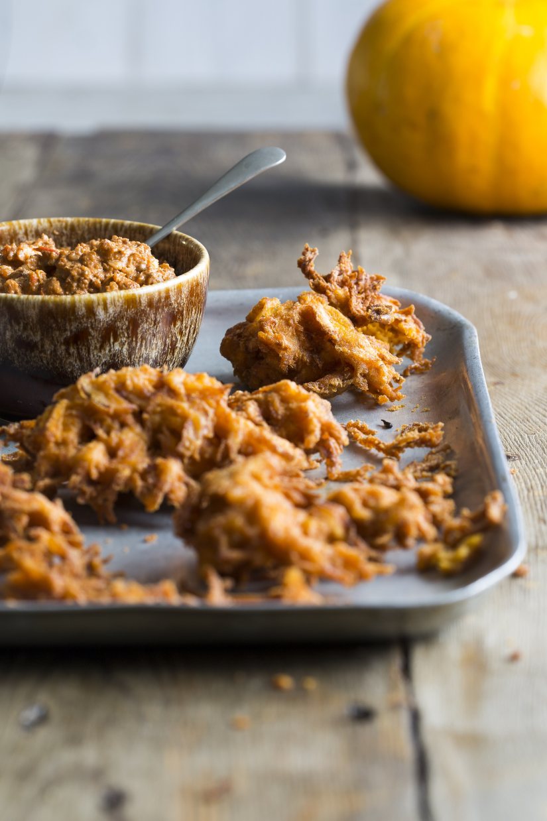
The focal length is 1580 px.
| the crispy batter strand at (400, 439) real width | 1.3 centimetres |
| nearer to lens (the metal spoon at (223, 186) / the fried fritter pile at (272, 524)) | the fried fritter pile |
